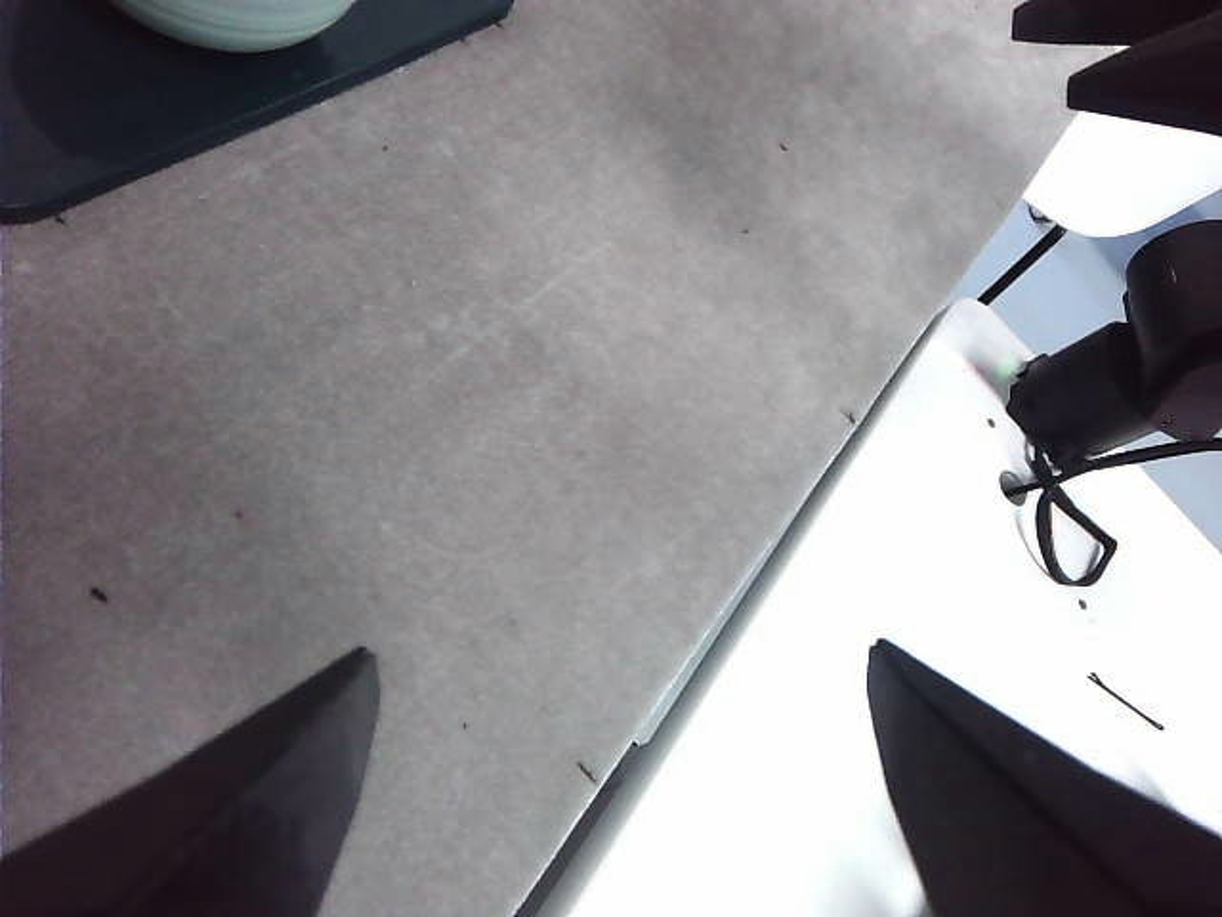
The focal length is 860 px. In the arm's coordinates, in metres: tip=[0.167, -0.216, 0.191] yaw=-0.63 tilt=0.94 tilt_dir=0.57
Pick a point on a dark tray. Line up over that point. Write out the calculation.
Dark tray: at (107, 104)
Where the gripper would land: (379, 805)
Error right in the image ≈ -0.121 m
Error up in the image ≈ 0.212 m
Image right, in the arm's axes = (cos(yaw), sin(yaw)) = (cos(-0.63), sin(-0.63)) = (0.808, -0.589)
Image up, in the arm's axes = (-sin(yaw), cos(yaw)) = (0.589, 0.808)
Move = error right * image right + error up * image up = -0.121 * (0.808, -0.589) + 0.212 * (0.589, 0.808) = (0.027, 0.243) m
New position = tip + move = (0.167, -0.216) + (0.027, 0.243) = (0.194, 0.027) m
Length of the move = sqrt(0.027^2 + 0.243^2) = 0.244 m
Lined up before the move (within 0.02 m)? 0.244 >= 0.02, so no
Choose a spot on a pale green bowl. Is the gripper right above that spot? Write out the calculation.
Pale green bowl: at (210, 29)
Where the gripper would land: (379, 805)
Error right in the image ≈ -0.095 m
Error up in the image ≈ 0.234 m
Image right, in the arm's axes = (cos(yaw), sin(yaw)) = (cos(-0.63), sin(-0.63)) = (0.808, -0.589)
Image up, in the arm's axes = (-sin(yaw), cos(yaw)) = (0.589, 0.808)
Move = error right * image right + error up * image up = -0.095 * (0.808, -0.589) + 0.234 * (0.589, 0.808) = (0.061, 0.245) m
New position = tip + move = (0.167, -0.216) + (0.061, 0.245) = (0.228, 0.029) m
Length of the move = sqrt(0.061^2 + 0.245^2) = 0.252 m
Lined up (within 0.02 m)? 0.252 >= 0.02, so no
